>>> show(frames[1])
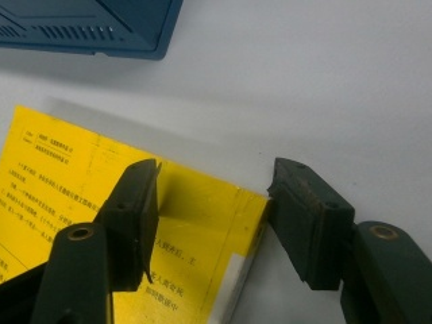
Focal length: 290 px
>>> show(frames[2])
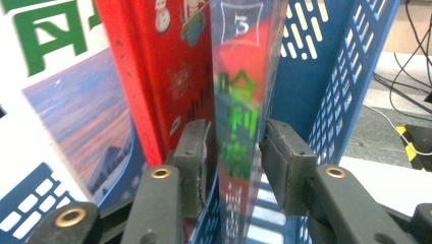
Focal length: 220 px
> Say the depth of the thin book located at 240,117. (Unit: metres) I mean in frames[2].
0.073
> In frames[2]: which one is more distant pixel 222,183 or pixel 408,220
pixel 222,183
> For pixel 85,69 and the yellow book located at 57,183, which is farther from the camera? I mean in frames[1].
pixel 85,69
